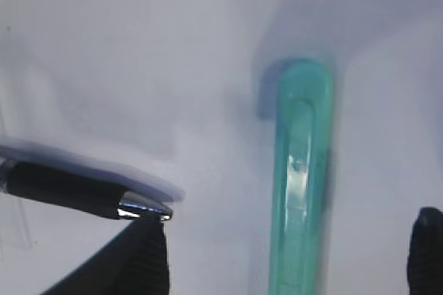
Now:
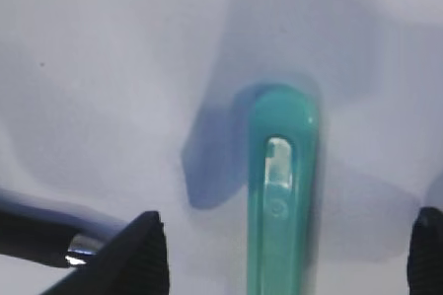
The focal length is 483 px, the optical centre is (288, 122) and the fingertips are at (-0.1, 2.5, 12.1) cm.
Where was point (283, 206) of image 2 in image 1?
[304, 165]
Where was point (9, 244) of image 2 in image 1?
[68, 197]
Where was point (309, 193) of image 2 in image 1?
[326, 150]
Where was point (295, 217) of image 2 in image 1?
[314, 172]
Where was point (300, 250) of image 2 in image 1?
[317, 201]
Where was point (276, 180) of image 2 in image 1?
[299, 142]
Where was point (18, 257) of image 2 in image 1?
[76, 209]
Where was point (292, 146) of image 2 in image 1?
[312, 110]
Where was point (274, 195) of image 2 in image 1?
[296, 155]
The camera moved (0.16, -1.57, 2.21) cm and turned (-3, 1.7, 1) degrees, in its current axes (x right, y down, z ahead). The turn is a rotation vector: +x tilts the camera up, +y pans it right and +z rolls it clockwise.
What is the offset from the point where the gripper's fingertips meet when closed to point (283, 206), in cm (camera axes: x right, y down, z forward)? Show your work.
Same point in image 1: (304, 165)
Lens distortion: small
Corrected for the turn = (304, 165) rotated by (3, -1.7, -1) degrees = (290, 139)
Shift in y = 139 - 206 = -67 px
Pixels from centre = 139 - 122 = 17 px
Depth = (focal length * move down - pixels from centre * move ahead) / shift = (483 * (-1.57) - 17 * 2.21) / (-67) = (-758.31 - 37.57) / (-67) = -795.88 / (-67) = 11.9 cm
Right of the camera = (x - centre x) * depth / focal length = (283 - 288) * 11.9 / 483 = -0.1 cm
Down from the camera = (y - centre y) * depth / focal length = (206 - 122) * 11.9 / 483 = 2.1 cm
Offset = (right, down, depth) - fingertips = (-0.1, 2.1, 11.9) - (-0.1, 2.5, 12.1) = (0.0, -0.4, -0.2) cm
Between the fingers? yes
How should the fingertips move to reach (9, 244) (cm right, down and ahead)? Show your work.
Same point in image 1: (68, 197)
Lens distortion: small
Corrected for the turn = (68, 197) rotated by (3, -1.7, -1) degrees = (53, 176)
Shift in y = 176 - 244 = -68 px
Pixels from centre = 176 - 122 = 54 px
Depth = (focal length * move down - pixels from centre * move ahead) / shift = (483 * (-1.57) - 54 * 2.21) / (-68) = (-758.31 - 119.34) / (-68) = -877.65 / (-68) = 12.9 cm
Right of the camera = (x - centre x) * depth / focal length = (9 - 288) * 12.9 / 483 = -7.5 cm
Down from the camera = (y - centre y) * depth / focal length = (244 - 122) * 12.9 / 483 = 3.3 cm
Offset = (right, down, depth) - fingertips = (-7.5, 3.3, 12.9) - (-0.1, 2.5, 12.1) = (-7.4, 0.8, 0.8) cm
Between the fingers? no
